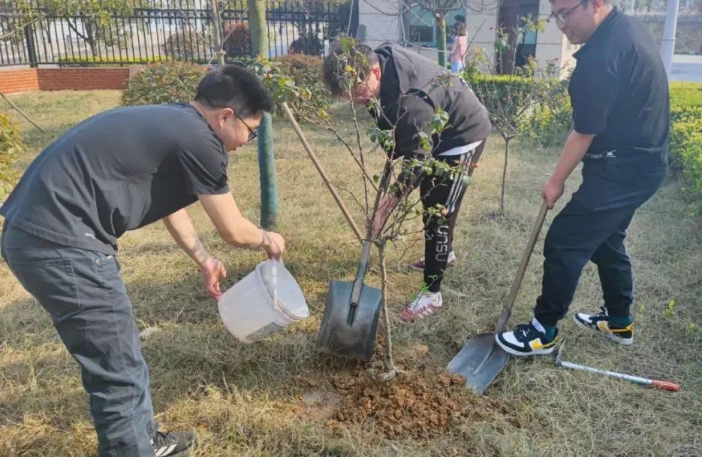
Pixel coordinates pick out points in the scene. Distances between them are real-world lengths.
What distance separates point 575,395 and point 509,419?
1.19 ft

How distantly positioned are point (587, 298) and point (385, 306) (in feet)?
5.23

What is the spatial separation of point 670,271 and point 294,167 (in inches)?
156

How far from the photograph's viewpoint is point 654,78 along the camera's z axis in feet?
7.58

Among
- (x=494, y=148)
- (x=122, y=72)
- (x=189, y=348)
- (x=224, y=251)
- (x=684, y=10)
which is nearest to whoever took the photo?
(x=189, y=348)

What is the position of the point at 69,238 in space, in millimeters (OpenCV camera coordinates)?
(-838, 30, 1660)

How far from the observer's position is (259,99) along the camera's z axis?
1.86 m

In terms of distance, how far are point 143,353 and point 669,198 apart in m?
4.78

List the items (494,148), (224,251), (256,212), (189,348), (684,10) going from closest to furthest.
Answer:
(189,348) < (224,251) < (256,212) < (494,148) < (684,10)

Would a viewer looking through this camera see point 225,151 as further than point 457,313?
No

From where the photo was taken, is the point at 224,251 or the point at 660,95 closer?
the point at 660,95

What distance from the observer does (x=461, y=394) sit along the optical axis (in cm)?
248

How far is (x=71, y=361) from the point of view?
2.76m

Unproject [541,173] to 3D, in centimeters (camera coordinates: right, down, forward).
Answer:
(214, -62, 627)

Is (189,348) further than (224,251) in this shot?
No

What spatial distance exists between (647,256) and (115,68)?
1171 centimetres

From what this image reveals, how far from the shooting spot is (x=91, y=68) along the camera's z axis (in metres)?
12.4

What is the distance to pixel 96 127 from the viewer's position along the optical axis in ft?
5.64

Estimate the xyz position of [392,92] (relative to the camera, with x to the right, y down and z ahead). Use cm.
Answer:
(19, -63, 259)

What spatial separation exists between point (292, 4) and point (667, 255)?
10.3 metres

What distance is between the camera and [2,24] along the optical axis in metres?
11.5

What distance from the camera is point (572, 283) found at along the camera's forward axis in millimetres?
2566

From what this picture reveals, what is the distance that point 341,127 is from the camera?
888 centimetres
